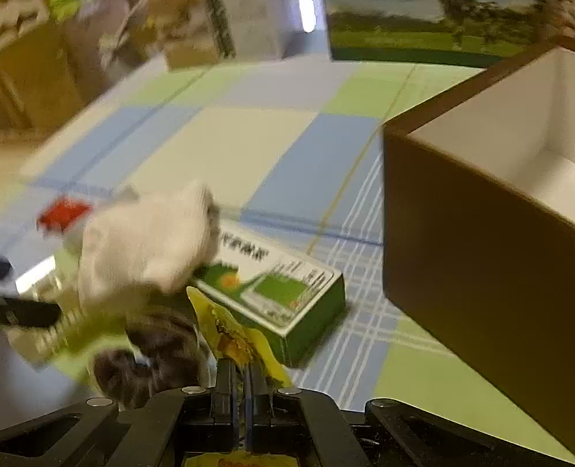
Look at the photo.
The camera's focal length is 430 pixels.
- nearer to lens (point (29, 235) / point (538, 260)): point (538, 260)
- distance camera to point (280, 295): 9.5 inches
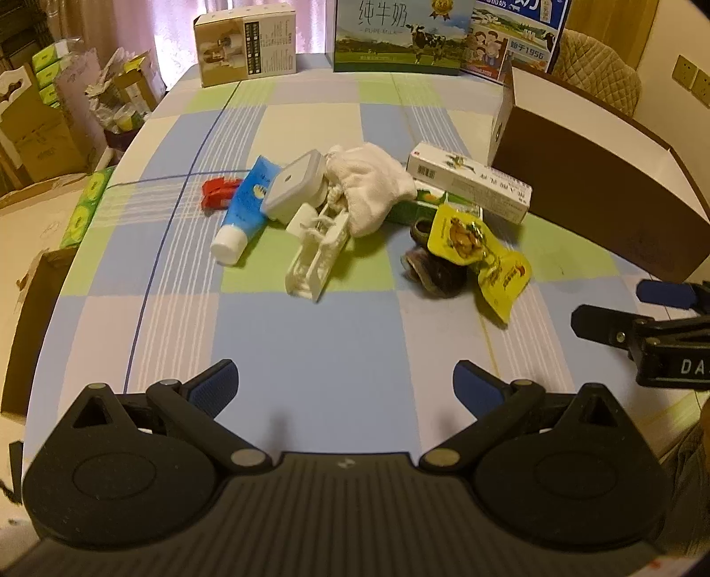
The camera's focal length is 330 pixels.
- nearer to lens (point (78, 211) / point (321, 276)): point (321, 276)
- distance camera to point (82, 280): 10.3 inches
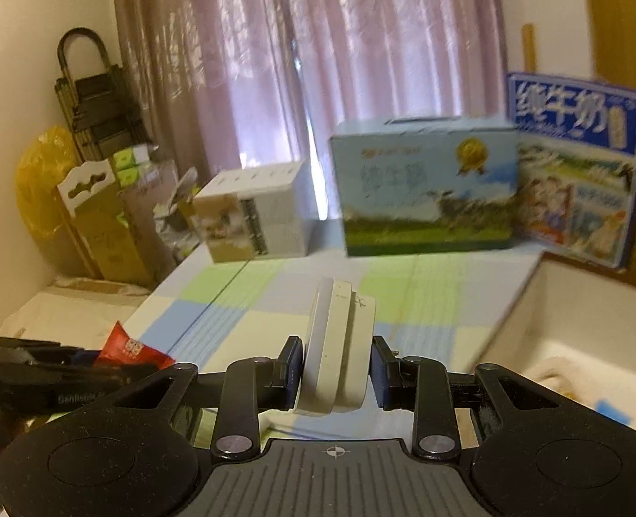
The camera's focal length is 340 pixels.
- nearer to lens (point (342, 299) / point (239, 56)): point (342, 299)
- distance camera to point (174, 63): 57.2 inches
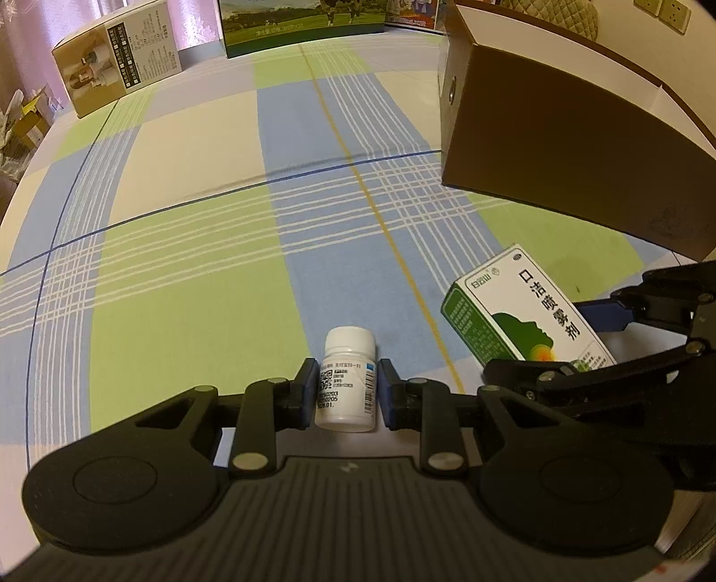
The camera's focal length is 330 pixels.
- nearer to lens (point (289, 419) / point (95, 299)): point (289, 419)
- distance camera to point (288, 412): 4.1 inches
